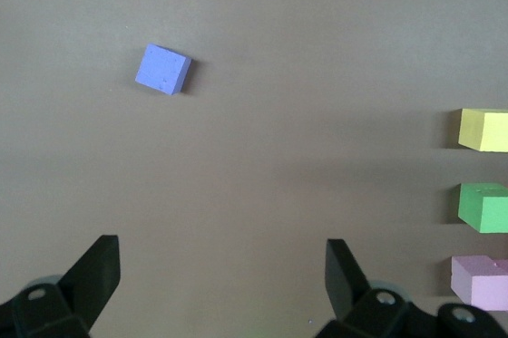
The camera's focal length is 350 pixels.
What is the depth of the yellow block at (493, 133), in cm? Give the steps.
Actual size ≈ 6.2 cm
Opposite edges: (492, 151), (495, 110)
Apparent size = sqrt((495 - 492)^2 + (151 - 110)^2) = 41 px
Distance = focal length * actual size / apparent size = 350 * 6.2 / 41 = 52.9 cm
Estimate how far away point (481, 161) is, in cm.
58.5
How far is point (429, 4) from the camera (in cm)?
54.9
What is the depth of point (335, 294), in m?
0.133
